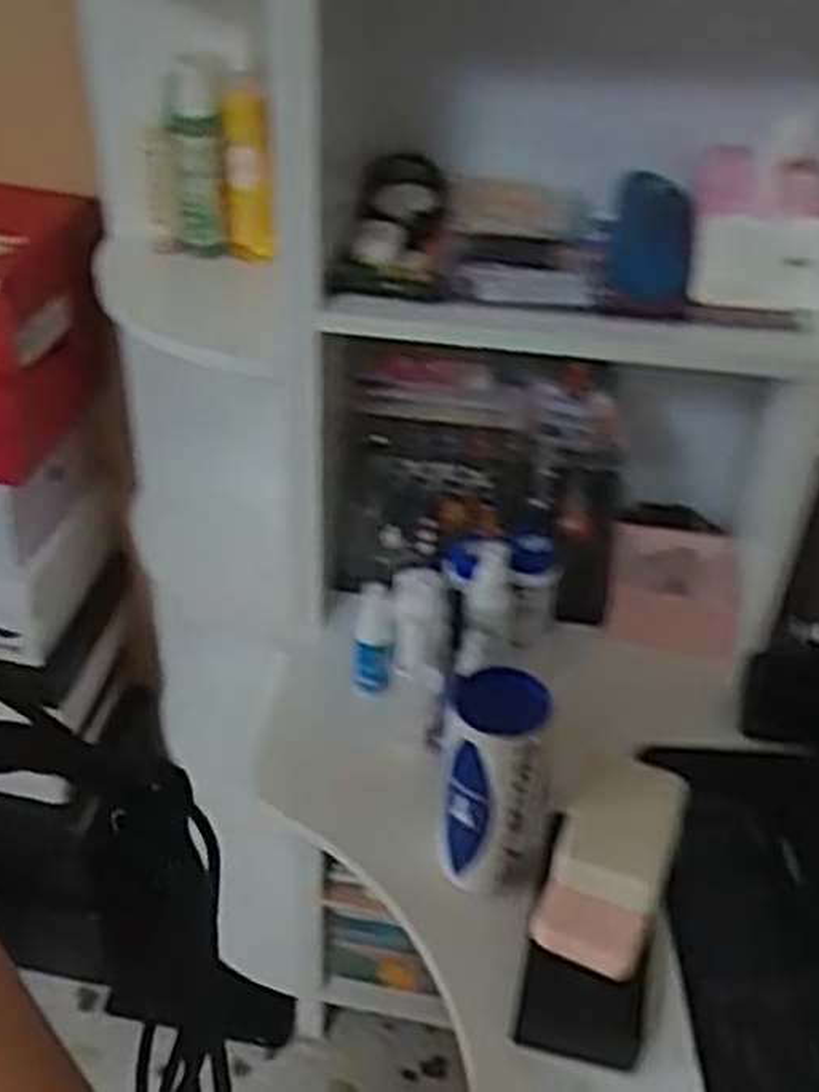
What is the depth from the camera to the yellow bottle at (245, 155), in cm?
103.3
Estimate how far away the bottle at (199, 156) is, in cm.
106.0
